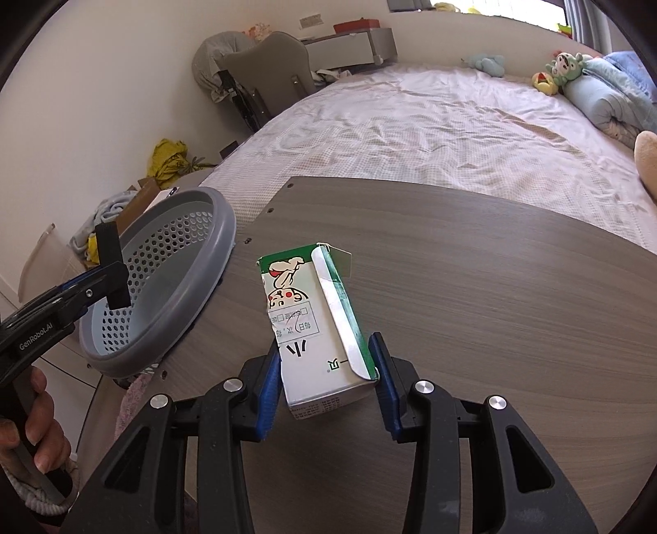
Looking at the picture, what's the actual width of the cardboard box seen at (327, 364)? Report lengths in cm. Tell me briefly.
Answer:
About 3.5 centimeters, judging by the image.
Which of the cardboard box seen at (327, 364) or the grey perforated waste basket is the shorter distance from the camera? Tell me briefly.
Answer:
Should be the cardboard box.
